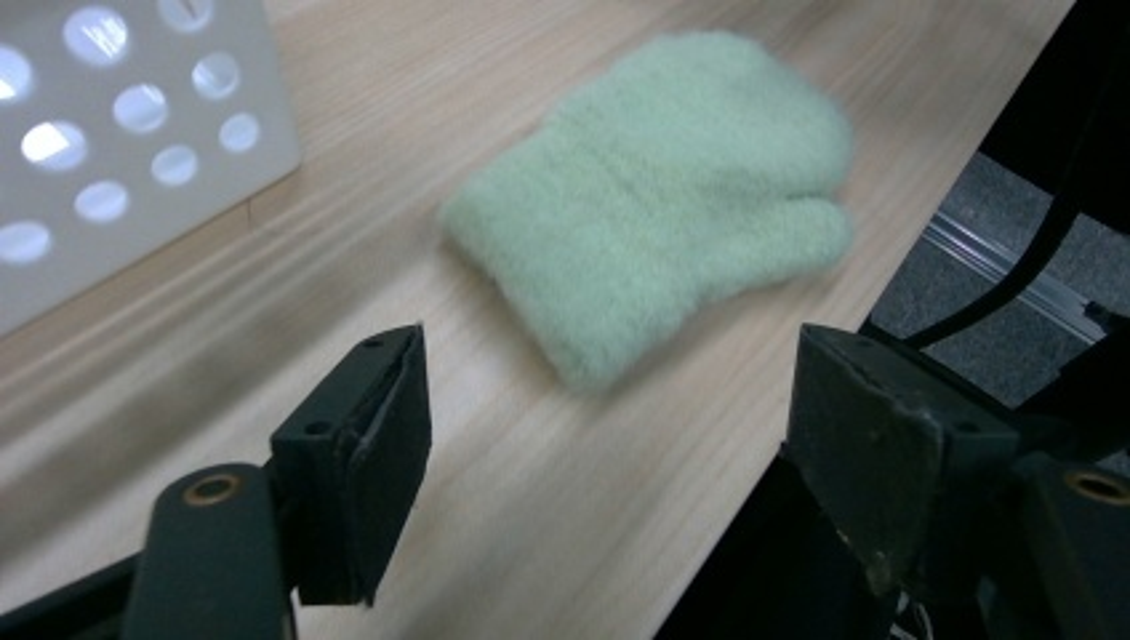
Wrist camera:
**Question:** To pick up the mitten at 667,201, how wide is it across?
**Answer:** Something like 7.0 cm.

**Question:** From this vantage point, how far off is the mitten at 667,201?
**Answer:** It's 13.4 cm away.

